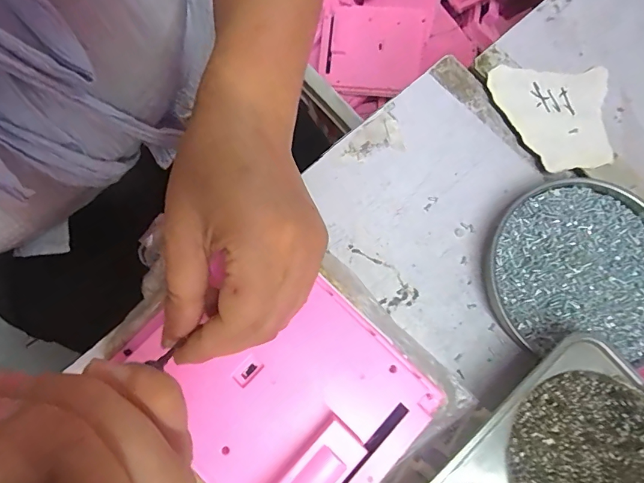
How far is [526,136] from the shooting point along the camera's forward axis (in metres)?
0.342

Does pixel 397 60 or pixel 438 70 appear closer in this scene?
pixel 438 70

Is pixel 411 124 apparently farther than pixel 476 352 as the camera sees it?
Yes

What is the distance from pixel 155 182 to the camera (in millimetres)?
365

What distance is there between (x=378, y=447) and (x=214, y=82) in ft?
0.710

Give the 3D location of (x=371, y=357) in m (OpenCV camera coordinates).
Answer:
(0.029, 0.068, 0.251)

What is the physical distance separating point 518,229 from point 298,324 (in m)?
0.183

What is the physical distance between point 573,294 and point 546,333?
38 mm

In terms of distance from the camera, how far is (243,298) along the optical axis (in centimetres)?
17.8

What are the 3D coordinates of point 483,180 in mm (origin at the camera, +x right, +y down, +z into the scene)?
(127, -48, 340)

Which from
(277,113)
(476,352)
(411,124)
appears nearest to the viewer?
(277,113)

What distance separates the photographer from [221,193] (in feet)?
0.589

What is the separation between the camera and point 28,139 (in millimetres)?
219

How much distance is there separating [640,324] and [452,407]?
153mm

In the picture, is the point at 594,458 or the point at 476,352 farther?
the point at 476,352

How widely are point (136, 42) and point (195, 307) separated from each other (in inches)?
5.99

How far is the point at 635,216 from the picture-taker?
1.053 feet

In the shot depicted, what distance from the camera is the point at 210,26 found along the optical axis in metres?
0.388

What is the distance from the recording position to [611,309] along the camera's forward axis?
311mm

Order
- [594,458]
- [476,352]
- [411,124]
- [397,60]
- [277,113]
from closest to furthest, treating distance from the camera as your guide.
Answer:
[277,113]
[594,458]
[476,352]
[411,124]
[397,60]

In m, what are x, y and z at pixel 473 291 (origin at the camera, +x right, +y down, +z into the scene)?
(0.113, 0.037, 0.323)

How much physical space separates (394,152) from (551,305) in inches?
6.38

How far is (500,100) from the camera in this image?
34.9 centimetres
